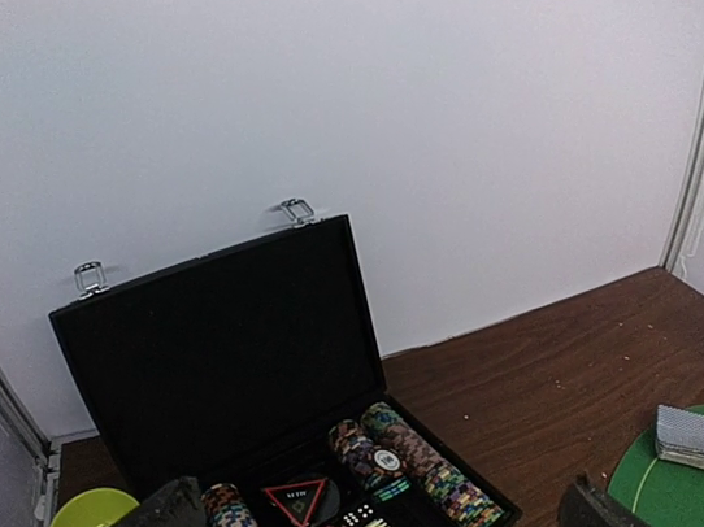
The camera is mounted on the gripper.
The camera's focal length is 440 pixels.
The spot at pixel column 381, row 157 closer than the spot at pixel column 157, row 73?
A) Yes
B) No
B
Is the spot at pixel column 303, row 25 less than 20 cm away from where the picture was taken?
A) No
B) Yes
A
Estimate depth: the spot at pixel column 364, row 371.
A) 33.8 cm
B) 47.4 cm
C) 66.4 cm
B
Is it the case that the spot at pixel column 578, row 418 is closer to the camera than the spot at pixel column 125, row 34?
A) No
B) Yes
A
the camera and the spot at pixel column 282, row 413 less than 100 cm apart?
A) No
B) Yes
B
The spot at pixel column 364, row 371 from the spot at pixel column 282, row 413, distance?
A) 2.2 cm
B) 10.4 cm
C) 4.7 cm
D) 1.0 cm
B
